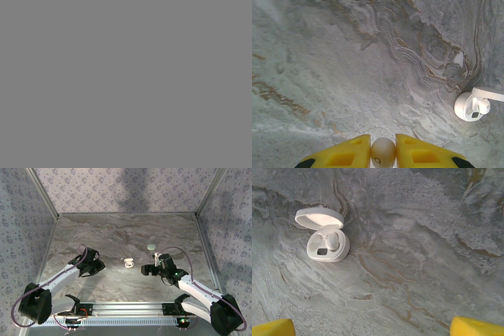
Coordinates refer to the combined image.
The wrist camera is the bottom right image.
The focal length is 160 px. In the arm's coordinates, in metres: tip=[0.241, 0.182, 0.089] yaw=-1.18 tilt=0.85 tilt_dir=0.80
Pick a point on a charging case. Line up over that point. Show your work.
Charging case: at (327, 246)
Going straight down, the gripper lands at: (404, 322)
Offset right in the picture ≈ -0.077 m
Offset up in the picture ≈ 0.084 m
Picture right, in the arm's axes = (cos(yaw), sin(yaw)) = (cos(-1.18), sin(-1.18)) = (0.381, -0.925)
Picture up, in the arm's axes = (-sin(yaw), cos(yaw)) = (0.925, 0.381)
Move = offset right × picture right + offset up × picture up = -0.077 × (0.381, -0.925) + 0.084 × (0.925, 0.381) = (0.048, 0.103) m
Target = tip + move = (0.241, 0.182) + (0.048, 0.103) = (0.289, 0.285) m
Length of the move = √(0.048² + 0.103²) = 0.114 m
Already lined up (within 0.02 m)? 0.114 ≥ 0.02, so no
